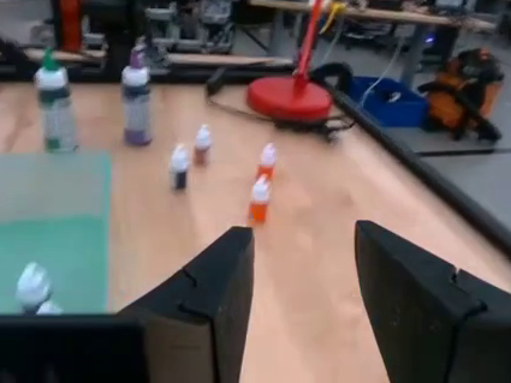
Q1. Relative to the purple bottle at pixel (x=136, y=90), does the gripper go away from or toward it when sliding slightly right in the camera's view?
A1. Away from.

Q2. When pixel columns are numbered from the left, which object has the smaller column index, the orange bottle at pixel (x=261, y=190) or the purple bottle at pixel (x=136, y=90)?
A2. The purple bottle.

